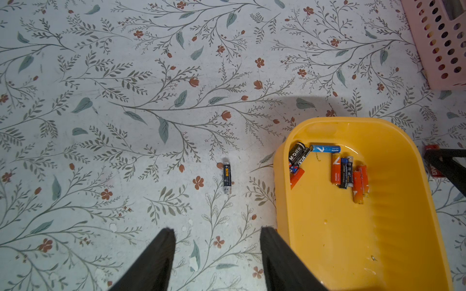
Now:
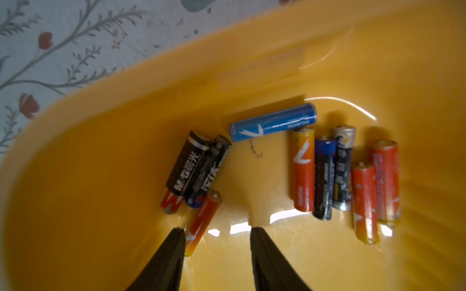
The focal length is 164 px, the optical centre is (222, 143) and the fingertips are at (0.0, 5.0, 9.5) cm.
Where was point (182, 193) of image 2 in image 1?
[292, 162]
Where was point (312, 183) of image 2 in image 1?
[339, 171]
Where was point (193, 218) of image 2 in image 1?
[291, 175]
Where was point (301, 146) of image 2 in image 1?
[336, 158]
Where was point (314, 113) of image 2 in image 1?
[340, 148]
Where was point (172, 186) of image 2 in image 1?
[289, 158]
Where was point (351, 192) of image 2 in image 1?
[353, 180]
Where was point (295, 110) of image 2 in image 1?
[334, 146]
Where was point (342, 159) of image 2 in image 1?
[349, 166]
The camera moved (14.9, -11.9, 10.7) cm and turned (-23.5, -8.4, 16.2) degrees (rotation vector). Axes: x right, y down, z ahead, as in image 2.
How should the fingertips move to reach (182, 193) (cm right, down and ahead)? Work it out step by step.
Same point in image 1: (292, 162)
Lens distortion: small
Without the rotation = (292, 162) rotated by (23.5, 8.4, -16.2) degrees = (321, 65)
Shift in x = 321 - 182 = 139 px
Pixels from centre = 321 - 222 = 99 px
Depth = (focal length × move right - pixels from centre × move ahead) / shift = (164 × 14.9 - 99 × 10.7) / 139 = (2443.6 - 1059.3) / 139 = 1384.3 / 139 = 10.0 cm
Right of the camera ≈ -2.4 cm
Down from the camera ≈ 2.8 cm
Offset = (right, down, depth) - fingertips = (-2.4, 2.8, 10.0) - (0.0, 5.0, 9.5) = (-2.4, -2.2, 0.5) cm
Is that point where the fingertips would close? maybe
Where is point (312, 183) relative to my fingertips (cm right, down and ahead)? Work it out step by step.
Same point in image 1: (339, 171)
Lens distortion: small
Without the rotation = (339, 171) rotated by (23.5, 8.4, -16.2) degrees = (383, 57)
Shift in y = 57 - 183 = -126 px
Pixels from centre = 57 - 143 = -86 px
Depth = (focal length × move down - pixels from centre × move ahead) / shift = (164 × (-11.9) - (-86) × 10.7) / (-126) = (-1951.6 - (-920.2)) / (-126) = -1031.4 / (-126) = 8.2 cm
Right of the camera = (x - centre x) × depth / focal length = (312 - 222) × 8.2 / 164 = 4.5 cm
Down from the camera = (y - centre y) × depth / focal length = (183 - 143) × 8.2 / 164 = 2.0 cm
Offset = (right, down, depth) - fingertips = (4.5, 2.0, 8.2) - (0.0, 5.0, 9.5) = (4.5, -3.0, -1.3) cm
Is that point where the fingertips would close? no
